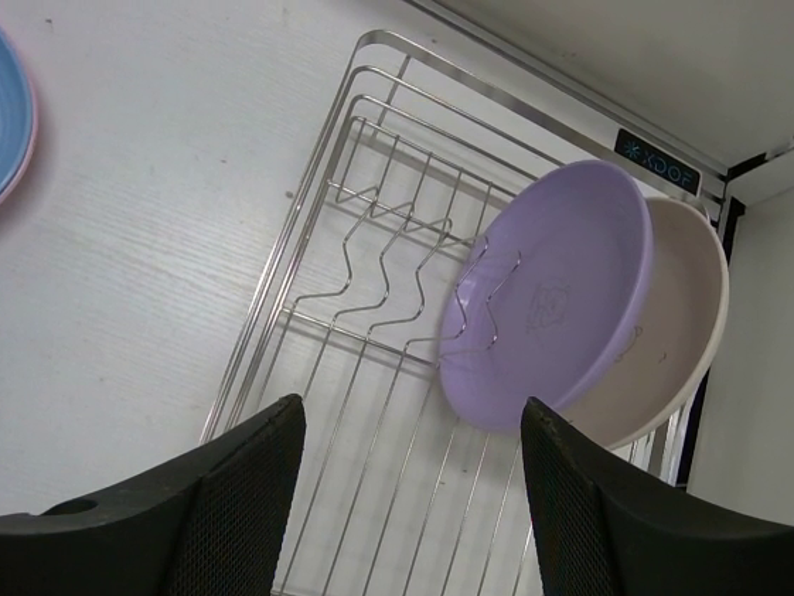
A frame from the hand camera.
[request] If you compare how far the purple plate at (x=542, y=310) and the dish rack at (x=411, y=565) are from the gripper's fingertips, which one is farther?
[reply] dish rack
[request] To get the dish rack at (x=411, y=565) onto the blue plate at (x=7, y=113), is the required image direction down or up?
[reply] up
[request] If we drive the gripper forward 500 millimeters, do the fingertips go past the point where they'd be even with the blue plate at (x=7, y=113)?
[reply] Yep
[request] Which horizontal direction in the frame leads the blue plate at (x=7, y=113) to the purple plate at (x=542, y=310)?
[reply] right
